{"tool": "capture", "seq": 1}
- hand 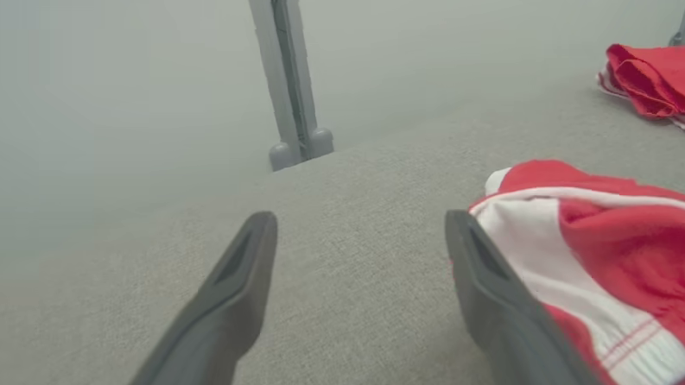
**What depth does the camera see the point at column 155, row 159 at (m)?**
0.648

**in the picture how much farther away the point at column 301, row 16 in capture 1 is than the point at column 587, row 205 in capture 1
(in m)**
0.509

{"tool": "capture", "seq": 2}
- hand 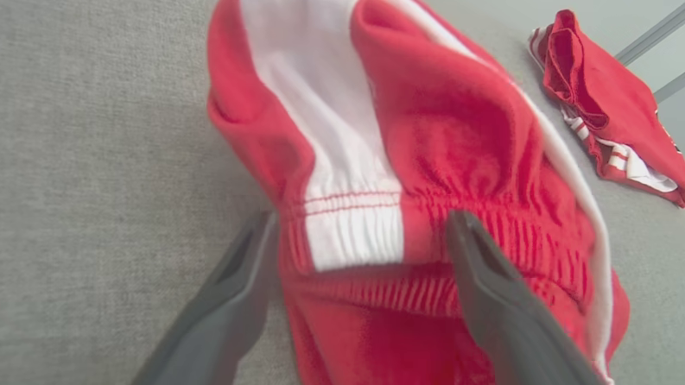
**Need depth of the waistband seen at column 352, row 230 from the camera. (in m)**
0.102

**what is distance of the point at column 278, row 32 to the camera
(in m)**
0.106

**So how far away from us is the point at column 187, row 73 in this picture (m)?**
0.175

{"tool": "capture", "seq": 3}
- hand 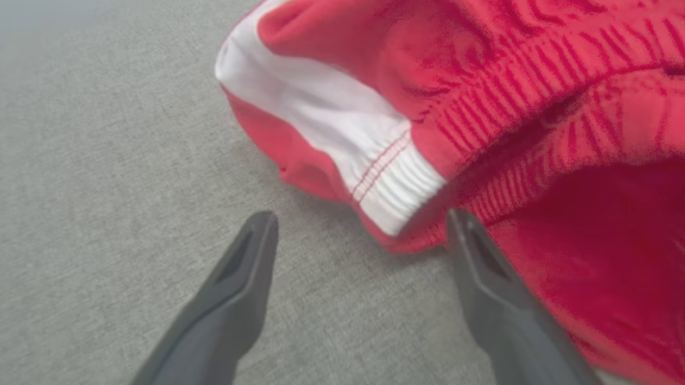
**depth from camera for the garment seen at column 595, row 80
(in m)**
0.084

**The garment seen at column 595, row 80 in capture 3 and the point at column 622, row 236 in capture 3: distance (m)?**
0.045

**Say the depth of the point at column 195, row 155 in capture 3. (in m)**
0.171

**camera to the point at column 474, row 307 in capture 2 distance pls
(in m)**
0.082

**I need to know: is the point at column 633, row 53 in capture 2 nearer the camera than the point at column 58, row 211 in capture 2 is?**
no

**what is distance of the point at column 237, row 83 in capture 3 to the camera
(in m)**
0.130

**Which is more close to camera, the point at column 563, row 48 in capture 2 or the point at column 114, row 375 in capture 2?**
point at column 114, row 375 in capture 2

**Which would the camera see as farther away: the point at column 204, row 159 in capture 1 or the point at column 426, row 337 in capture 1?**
point at column 204, row 159 in capture 1

